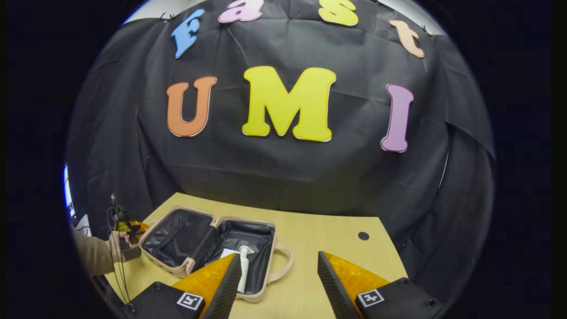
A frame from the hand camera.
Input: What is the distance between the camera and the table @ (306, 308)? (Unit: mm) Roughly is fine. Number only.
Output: 336
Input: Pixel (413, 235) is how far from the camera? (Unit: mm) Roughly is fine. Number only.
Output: 881
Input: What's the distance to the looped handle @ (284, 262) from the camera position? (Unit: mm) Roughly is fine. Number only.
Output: 521
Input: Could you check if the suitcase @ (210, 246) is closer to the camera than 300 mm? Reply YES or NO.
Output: NO.
